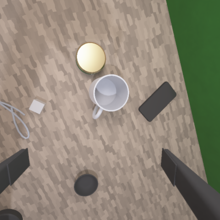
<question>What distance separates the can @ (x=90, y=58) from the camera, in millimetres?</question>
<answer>394mm.</answer>
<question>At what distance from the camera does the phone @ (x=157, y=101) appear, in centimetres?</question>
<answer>49.7cm.</answer>
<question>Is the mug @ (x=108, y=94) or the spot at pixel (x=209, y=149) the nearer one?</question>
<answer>The mug @ (x=108, y=94).</answer>
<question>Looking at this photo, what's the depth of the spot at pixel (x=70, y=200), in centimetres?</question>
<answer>48.1cm.</answer>
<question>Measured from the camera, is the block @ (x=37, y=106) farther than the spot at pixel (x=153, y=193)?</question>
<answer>No.</answer>
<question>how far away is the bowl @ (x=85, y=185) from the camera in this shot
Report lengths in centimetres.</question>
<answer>48.2cm.</answer>
